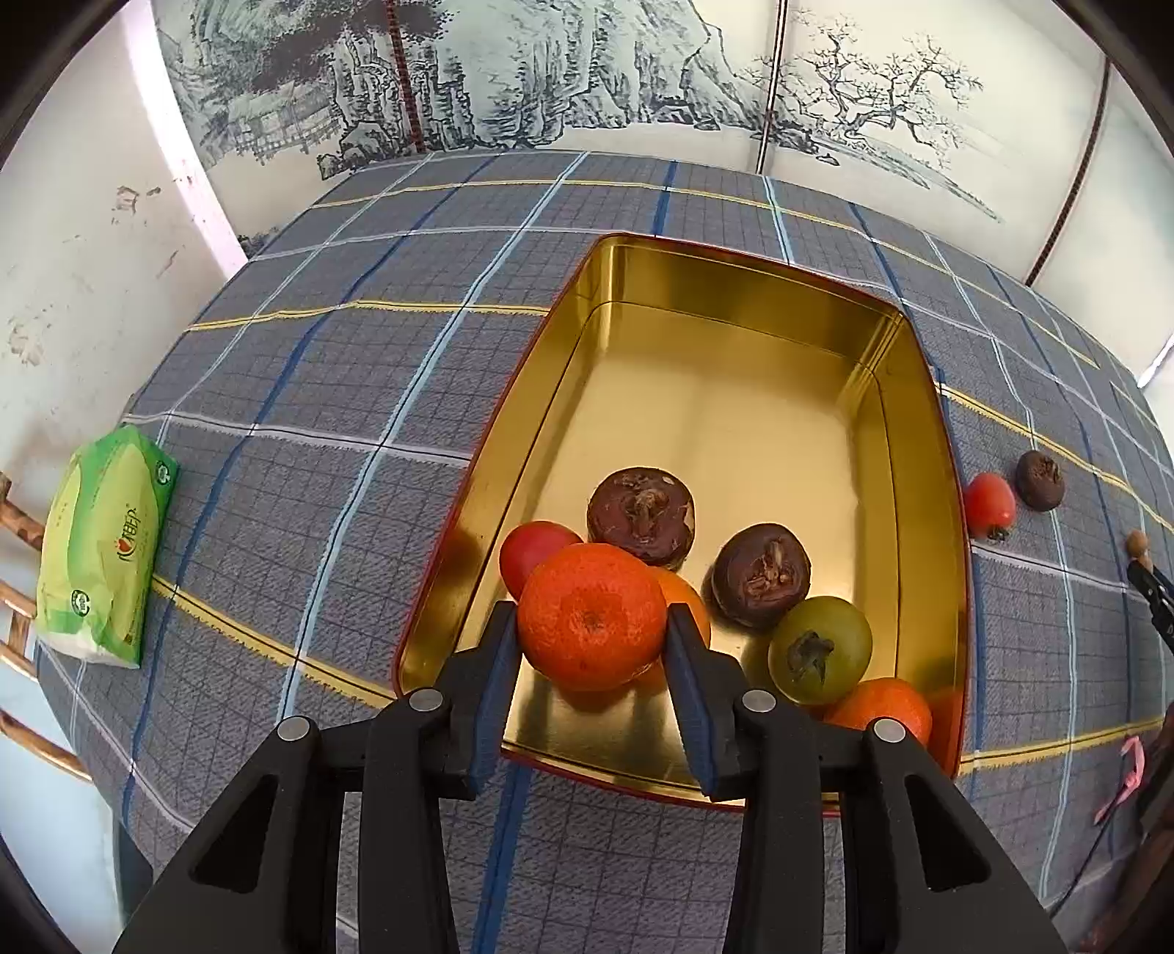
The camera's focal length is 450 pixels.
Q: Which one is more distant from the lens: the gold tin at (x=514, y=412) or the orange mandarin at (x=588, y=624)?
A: the gold tin
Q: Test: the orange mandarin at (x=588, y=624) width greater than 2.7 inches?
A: no
